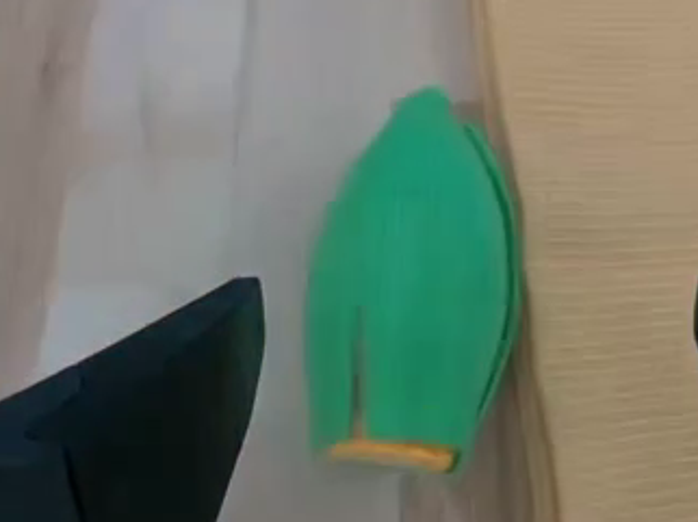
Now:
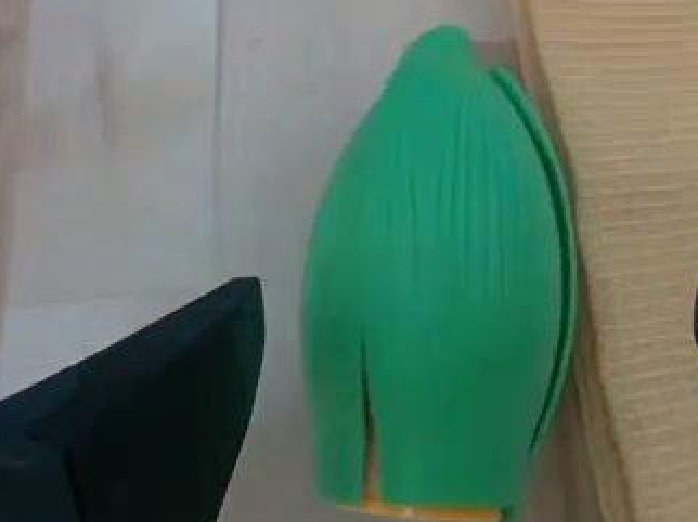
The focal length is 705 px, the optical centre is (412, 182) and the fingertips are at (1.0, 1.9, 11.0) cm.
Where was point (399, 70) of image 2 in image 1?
[393, 119]
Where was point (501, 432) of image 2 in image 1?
[458, 393]
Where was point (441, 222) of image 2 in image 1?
[421, 235]
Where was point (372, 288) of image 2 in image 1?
[366, 281]
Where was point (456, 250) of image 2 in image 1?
[431, 260]
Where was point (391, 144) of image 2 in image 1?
[385, 174]
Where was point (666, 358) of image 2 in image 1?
[591, 361]
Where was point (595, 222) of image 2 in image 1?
[538, 249]
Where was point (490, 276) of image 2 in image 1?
[457, 277]
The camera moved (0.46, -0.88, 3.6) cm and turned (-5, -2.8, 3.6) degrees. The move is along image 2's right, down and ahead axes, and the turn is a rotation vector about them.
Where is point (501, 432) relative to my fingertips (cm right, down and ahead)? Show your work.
In image 1: (458, 393)
Lens distortion: small
Corrected for the turn = (458, 393) rotated by (5, 2.8, -3.6) degrees = (502, 324)
Disparity in y = 324 − 432 = -108 px
Pixels from centre = 324 − 182 = 142 px
Depth = (focal length × move down − pixels from centre × move ahead) ÷ disparity = (705 × (-0.88) − 142 × 3.6) ÷ (-108) = (-620.4 − 511.2) ÷ (-108) = -1131.6 ÷ (-108) = 10.5 cm
Right of the camera = (x − centre x) × depth ÷ focal length = (501 − 412) × 10.5 ÷ 705 = 1.3 cm
Down from the camera = (y − centre y) × depth ÷ focal length = (432 − 182) × 10.5 ÷ 705 = 3.7 cm
Offset = (right, down, depth) − fingertips = (1.3, 3.7, 10.5) − (1.0, 1.9, 11.0) = (0.3, 1.8, -0.5) cm
Would the fingertips close on that exact spot? maybe
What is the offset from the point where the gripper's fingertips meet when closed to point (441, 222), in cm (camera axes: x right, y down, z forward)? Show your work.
In image 1: (421, 235)
Lens distortion: small
Corrected for the turn = (421, 235) rotated by (5, 2.8, -3.6) degrees = (457, 172)
Disparity in y = 172 − 222 = -50 px
Pixels from centre = 172 − 182 = -10 px
Depth = (focal length × move down − pixels from centre × move ahead) ÷ disparity = (705 × (-0.88) − (-10) × 3.6) ÷ (-50) = (-620.4 − (-36)) ÷ (-50) = -584.4 ÷ (-50) = 11.7 cm
Right of the camera = (x − centre x) × depth ÷ focal length = (441 − 412) × 11.7 ÷ 705 = 0.5 cm
Down from the camera = (y − centre y) × depth ÷ focal length = (222 − 182) × 11.7 ÷ 705 = 0.7 cm
Offset = (right, down, depth) − fingertips = (0.5, 0.7, 11.7) − (1.0, 1.9, 11.0) = (-0.5, -1.2, 0.7) cm
Would the fingertips close on that exact spot? maybe
